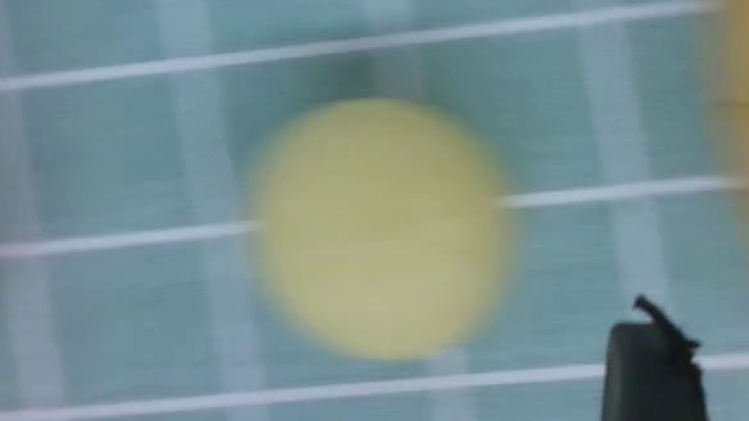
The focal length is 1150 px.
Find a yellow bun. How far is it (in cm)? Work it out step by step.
Location: (387, 265)
Edge pixels: (375, 100), (393, 357)
Size in the image = sqrt((393 - 375)**2 + (357 - 100)**2) = 258 px
Actual size ~ 5.2 cm
Depth = focal length * actual size / size in the image = 1150 * 5.2 / 258 = 23.2 cm
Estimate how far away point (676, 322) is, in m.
0.256
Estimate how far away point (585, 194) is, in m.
0.258
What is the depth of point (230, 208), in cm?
26.5
